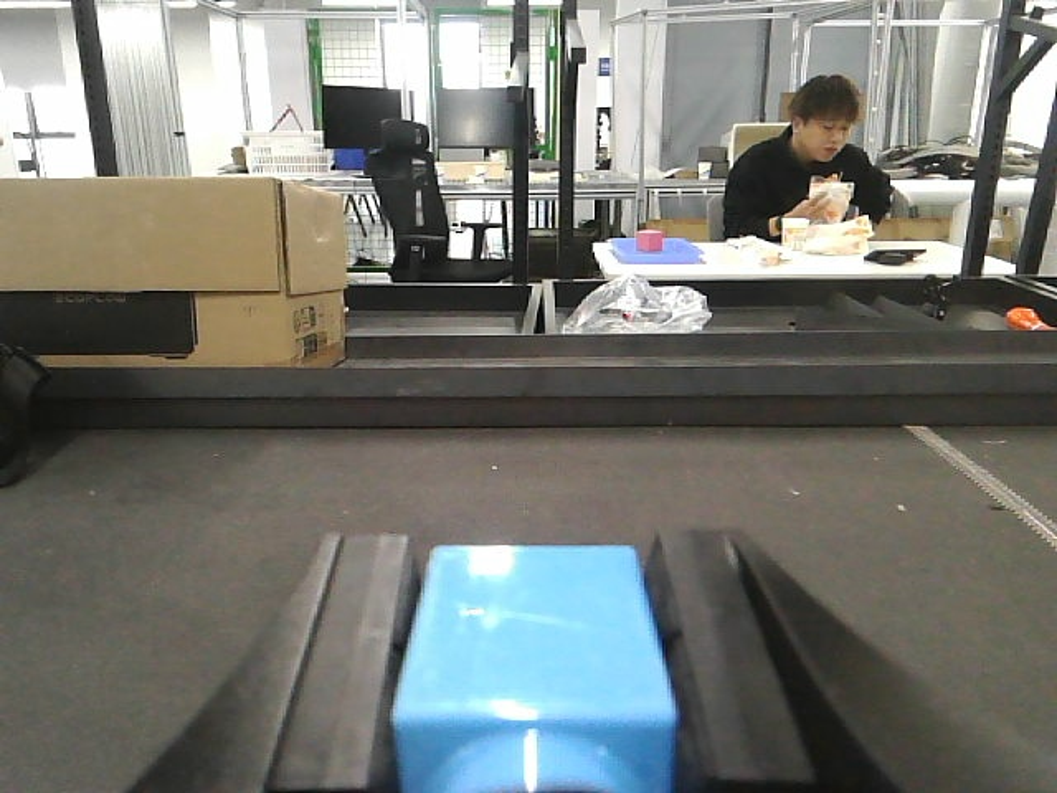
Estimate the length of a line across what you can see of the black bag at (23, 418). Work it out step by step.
Physical span ~ 12.7 cm
Endpoints: (23, 351), (23, 474)
Span in pixels = 474 - 351 = 123 px
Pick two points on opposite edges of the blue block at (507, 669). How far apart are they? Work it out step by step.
Physical span ~ 2.6 cm
Endpoints: (403, 669), (664, 669)
Span in pixels = 664 - 403 = 261 px
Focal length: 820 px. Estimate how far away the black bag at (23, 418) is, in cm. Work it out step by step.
Depth = focal length * physical span / span in pixels = 820 * 12.7 / 123 = 84.7 cm
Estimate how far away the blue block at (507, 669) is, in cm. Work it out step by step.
Depth = focal length * physical span / span in pixels = 820 * 2.6 / 261 = 8.2 cm
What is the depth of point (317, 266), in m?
1.019
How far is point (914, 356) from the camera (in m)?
1.093
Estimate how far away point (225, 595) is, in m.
0.632
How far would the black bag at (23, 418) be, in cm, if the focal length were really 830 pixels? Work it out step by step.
Depth = focal length * physical span / span in pixels = 830 * 12.7 / 123 = 85.7 cm
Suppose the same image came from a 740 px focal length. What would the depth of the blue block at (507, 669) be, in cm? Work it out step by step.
Depth = focal length * physical span / span in pixels = 740 * 2.6 / 261 = 7.4 cm
